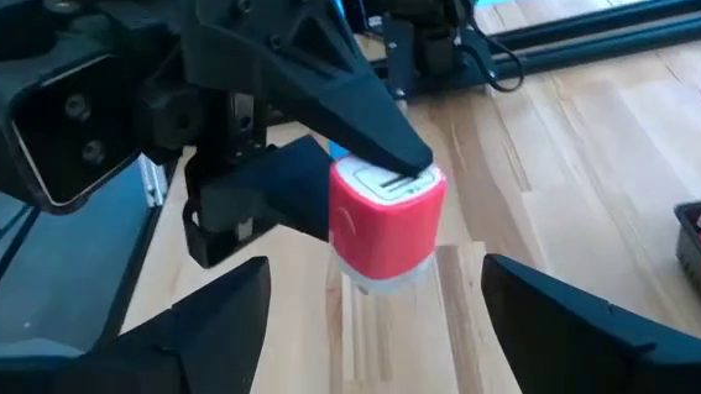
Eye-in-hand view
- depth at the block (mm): 107
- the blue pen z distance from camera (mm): can't see any blue pen
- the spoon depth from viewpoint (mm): can't see any spoon
